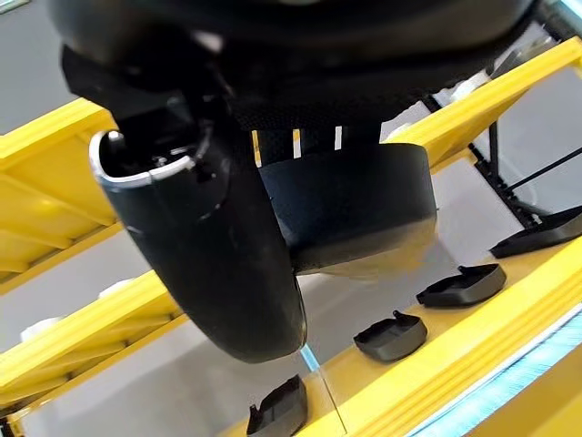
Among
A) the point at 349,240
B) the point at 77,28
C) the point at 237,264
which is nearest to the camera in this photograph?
the point at 77,28

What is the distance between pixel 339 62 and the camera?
5.0 centimetres

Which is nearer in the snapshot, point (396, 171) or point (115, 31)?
point (115, 31)

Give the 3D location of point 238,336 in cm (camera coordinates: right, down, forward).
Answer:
(-1.4, 3.2, 7.8)

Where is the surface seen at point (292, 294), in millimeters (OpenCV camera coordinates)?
(1, 20, 80)

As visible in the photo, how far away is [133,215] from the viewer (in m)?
0.055

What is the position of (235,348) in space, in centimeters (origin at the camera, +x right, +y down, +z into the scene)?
(-1.6, 3.7, 8.2)

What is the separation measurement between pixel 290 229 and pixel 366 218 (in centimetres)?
2.5

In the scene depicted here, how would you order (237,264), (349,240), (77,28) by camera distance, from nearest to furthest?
(77,28) < (237,264) < (349,240)

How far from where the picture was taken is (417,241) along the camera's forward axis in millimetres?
99

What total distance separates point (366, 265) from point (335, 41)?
0.074 meters

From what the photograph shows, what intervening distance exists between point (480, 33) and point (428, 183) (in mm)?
62

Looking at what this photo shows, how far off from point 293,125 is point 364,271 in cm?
6.5

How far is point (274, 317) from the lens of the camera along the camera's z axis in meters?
0.077

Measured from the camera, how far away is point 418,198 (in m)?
0.095

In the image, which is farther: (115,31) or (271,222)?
(271,222)

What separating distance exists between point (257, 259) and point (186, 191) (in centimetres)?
2.3

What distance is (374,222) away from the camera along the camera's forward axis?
0.293 ft

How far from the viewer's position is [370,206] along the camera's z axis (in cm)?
9.1

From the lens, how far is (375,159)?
3.77 inches

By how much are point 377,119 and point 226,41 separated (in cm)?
4.3

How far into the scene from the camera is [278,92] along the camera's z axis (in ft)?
0.178
